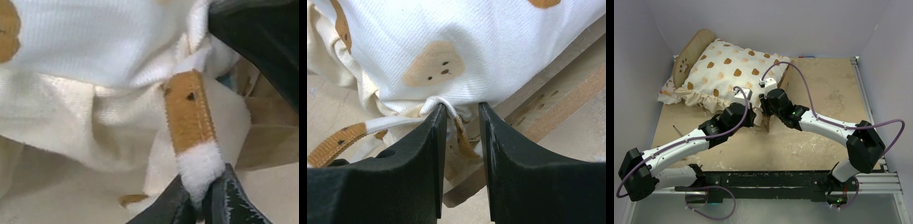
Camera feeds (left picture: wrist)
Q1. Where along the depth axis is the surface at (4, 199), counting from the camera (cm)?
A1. approx. 30.2 cm

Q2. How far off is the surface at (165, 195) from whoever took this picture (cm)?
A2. approx. 11.7 cm

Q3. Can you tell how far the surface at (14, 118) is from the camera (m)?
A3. approx. 0.194 m

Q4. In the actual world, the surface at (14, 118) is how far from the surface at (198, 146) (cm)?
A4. approx. 9.5 cm

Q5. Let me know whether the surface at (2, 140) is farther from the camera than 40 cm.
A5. no

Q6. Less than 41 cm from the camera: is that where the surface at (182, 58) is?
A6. yes

